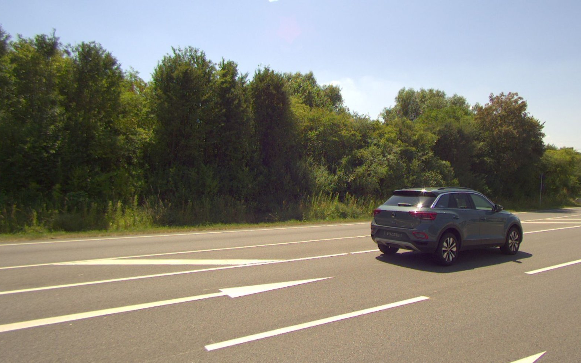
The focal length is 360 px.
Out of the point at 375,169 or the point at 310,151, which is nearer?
the point at 375,169

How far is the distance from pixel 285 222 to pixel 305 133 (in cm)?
1081

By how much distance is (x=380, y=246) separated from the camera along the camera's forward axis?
6.37m

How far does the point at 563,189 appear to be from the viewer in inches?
1931

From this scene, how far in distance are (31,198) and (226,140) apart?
817cm

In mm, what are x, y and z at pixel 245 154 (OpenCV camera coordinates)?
(-2439, -1437, 20207)

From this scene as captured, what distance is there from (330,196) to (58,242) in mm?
14492

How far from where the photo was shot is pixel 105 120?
1795cm

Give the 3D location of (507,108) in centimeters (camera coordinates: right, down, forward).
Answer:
(1963, -636, 3195)

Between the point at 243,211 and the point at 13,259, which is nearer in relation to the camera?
the point at 13,259

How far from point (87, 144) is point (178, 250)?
9.24 meters

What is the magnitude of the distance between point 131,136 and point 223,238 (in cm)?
1023

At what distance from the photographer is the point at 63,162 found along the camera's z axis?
47.5 ft

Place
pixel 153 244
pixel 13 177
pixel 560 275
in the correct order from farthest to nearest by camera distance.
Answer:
pixel 13 177
pixel 153 244
pixel 560 275

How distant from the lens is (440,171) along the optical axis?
29168 millimetres

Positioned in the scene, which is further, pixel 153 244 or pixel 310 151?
pixel 310 151

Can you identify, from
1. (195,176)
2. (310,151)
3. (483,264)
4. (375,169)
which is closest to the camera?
(483,264)

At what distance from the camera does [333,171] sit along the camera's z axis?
74.0ft

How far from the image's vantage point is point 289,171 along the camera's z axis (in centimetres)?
2056

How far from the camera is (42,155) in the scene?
1384cm

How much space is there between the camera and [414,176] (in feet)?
85.9

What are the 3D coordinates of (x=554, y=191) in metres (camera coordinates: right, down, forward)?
(33.19, 1.16, 43.89)

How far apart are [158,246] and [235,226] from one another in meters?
4.91
